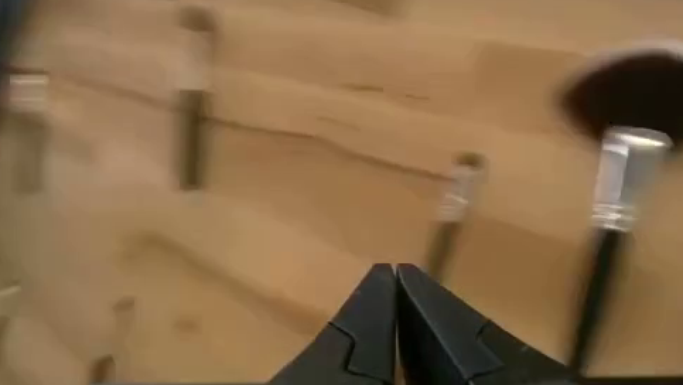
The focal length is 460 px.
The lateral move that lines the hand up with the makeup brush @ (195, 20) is 5.3 in to the left.
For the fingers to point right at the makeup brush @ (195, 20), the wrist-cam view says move up.
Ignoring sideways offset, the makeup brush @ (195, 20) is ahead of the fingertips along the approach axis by 11.1 in.
